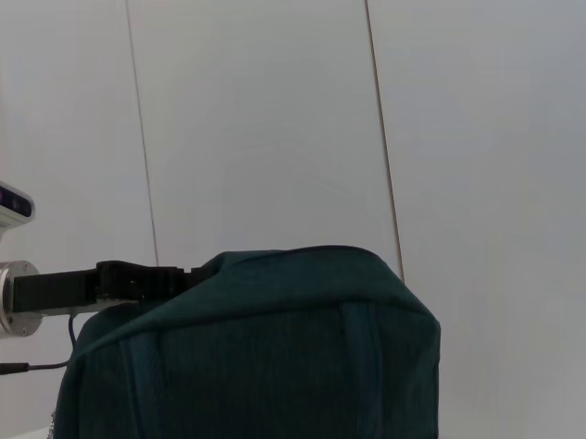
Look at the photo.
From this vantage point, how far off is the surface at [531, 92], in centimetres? The surface at [531, 92] sits about 52.7 centimetres away.
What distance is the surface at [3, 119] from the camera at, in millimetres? It's roughly 971 millimetres from the lens.
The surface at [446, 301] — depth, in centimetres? 58.8 centimetres, roughly.
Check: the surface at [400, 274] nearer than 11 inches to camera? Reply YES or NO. NO
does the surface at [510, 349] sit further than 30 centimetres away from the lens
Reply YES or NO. YES
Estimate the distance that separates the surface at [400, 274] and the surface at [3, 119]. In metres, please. ~0.748 metres
